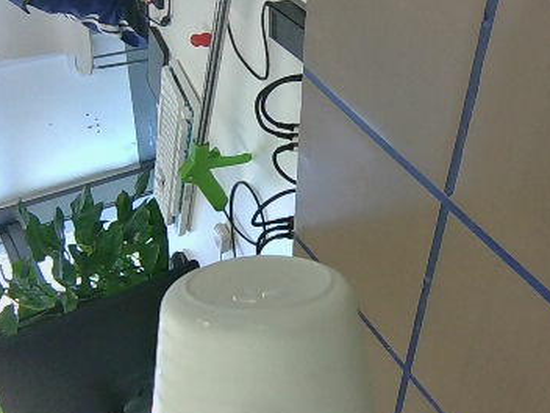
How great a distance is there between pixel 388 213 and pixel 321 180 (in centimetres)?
12.5

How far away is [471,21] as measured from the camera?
515mm

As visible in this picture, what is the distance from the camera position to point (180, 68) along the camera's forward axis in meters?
1.301

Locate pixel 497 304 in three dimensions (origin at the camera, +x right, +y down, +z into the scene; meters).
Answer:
(0.185, 0.082, 0.593)

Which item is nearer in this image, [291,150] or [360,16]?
[360,16]

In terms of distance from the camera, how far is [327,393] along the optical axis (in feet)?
0.713

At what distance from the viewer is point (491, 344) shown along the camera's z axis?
24.42 inches

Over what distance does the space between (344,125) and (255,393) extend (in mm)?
537

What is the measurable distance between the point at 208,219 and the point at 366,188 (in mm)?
752

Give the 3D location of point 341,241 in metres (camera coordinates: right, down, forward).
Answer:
(0.075, 0.039, 0.813)

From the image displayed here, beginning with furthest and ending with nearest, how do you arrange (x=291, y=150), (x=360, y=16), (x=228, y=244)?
(x=228, y=244)
(x=291, y=150)
(x=360, y=16)

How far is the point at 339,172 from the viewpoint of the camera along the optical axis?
76.6 centimetres

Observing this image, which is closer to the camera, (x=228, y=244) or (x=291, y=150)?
(x=291, y=150)

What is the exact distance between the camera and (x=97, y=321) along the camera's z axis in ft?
3.495

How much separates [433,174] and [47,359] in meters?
0.680

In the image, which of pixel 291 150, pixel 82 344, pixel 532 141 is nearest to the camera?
pixel 532 141

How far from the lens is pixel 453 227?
61.3 cm

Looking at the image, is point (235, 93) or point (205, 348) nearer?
point (205, 348)

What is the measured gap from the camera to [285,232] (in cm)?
100.7

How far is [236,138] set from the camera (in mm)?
1199

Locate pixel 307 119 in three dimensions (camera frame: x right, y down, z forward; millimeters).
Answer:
(35, -95, 794)

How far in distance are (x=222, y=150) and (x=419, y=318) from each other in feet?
2.096

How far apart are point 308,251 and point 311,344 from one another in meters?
0.687
